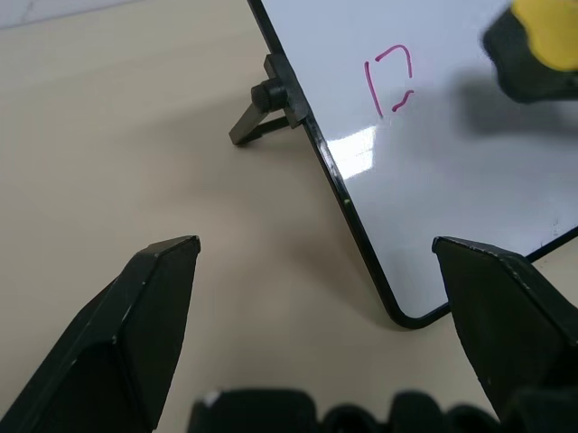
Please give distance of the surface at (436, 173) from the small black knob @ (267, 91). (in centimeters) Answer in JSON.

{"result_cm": 8.1}

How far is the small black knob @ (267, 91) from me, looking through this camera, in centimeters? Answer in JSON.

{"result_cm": 14.4}

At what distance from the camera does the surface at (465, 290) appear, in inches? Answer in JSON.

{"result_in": 3.5}

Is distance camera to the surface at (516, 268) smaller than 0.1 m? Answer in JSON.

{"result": true}

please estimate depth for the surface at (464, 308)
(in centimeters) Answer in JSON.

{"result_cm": 8.8}

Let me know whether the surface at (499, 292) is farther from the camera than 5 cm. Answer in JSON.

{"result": true}

